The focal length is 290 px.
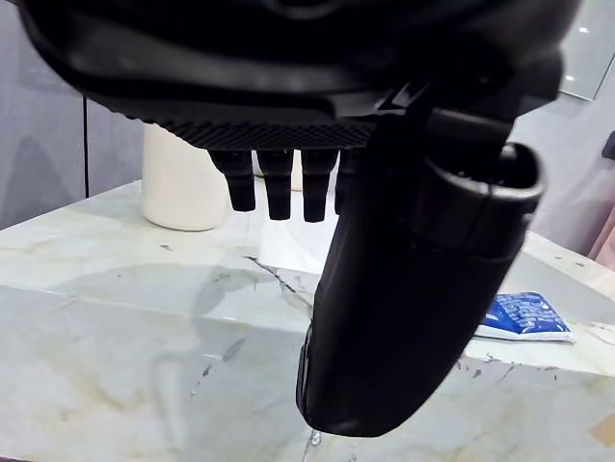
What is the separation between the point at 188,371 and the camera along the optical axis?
0.17 meters

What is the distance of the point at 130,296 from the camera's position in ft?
0.53

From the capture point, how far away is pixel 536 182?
0.04 m

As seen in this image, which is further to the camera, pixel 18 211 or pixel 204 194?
pixel 18 211

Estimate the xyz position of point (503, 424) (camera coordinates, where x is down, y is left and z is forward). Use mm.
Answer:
(132, -134, 187)

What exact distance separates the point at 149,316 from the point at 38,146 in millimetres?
644

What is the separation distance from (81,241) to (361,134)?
0.22m

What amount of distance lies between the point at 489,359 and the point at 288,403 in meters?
0.13

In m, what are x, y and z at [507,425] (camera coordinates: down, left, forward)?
(0.133, -0.137, 0.188)

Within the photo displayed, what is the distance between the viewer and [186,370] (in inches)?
6.56

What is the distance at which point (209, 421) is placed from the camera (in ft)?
0.59

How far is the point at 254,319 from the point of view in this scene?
0.532 feet

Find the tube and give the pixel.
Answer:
(523, 316)

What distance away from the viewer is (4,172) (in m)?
0.60

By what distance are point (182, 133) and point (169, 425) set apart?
18.6 centimetres

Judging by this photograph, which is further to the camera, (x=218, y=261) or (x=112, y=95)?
(x=218, y=261)

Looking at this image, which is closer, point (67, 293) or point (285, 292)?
point (67, 293)

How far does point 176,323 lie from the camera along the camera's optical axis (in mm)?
157
